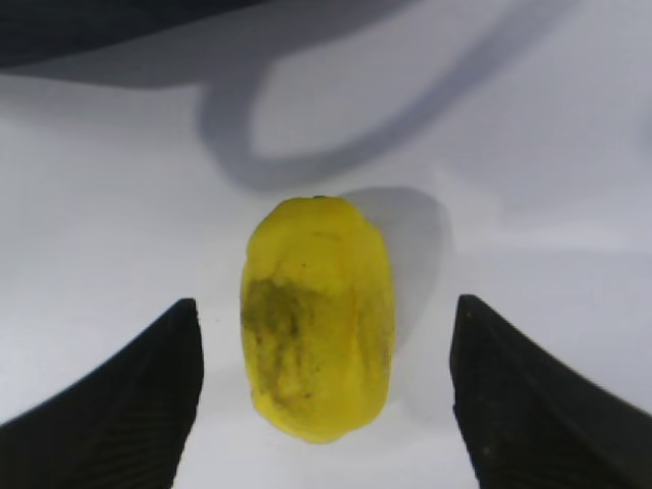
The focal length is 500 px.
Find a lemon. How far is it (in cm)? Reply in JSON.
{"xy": [318, 289], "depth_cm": 13.0}
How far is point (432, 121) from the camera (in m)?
0.173
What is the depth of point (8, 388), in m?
0.174
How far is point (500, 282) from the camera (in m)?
0.168
